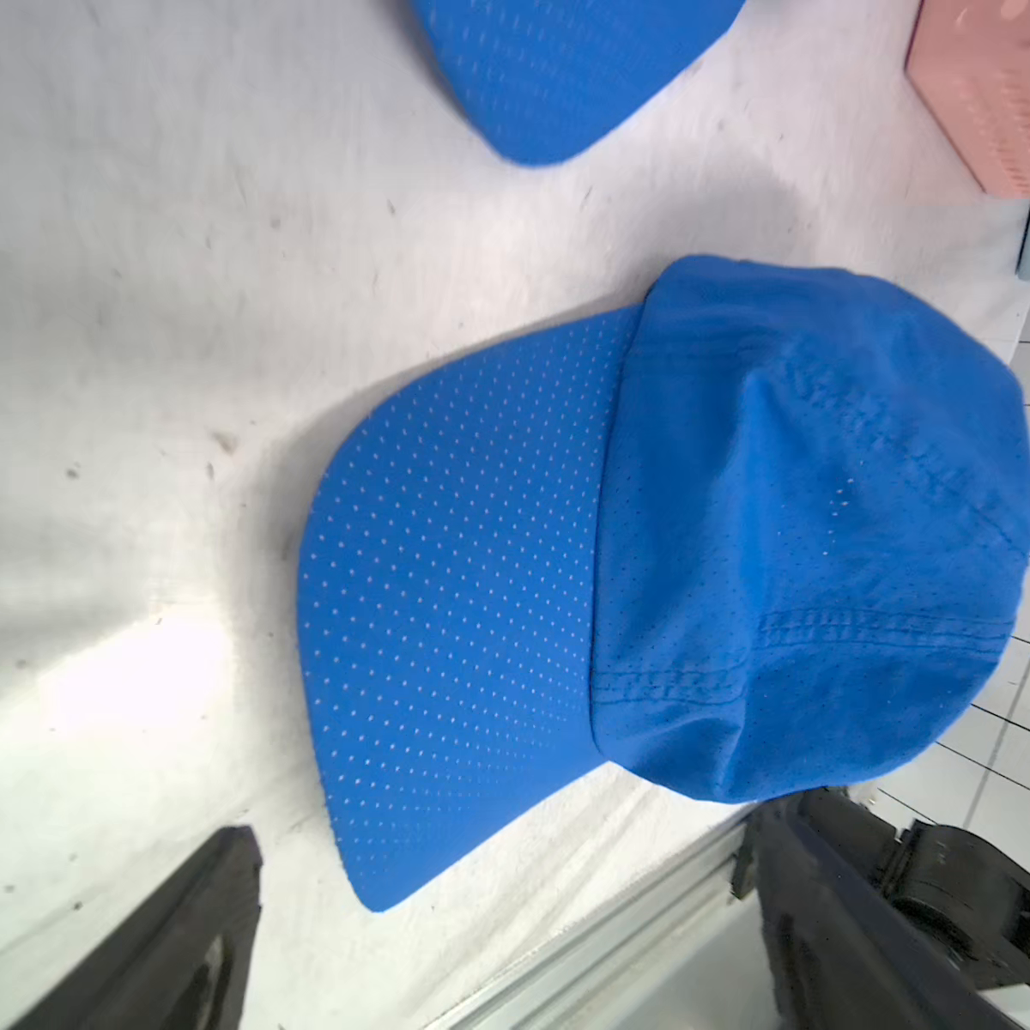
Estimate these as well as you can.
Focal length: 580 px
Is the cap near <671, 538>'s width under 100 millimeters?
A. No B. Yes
A
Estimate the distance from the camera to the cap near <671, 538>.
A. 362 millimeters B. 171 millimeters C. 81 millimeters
B
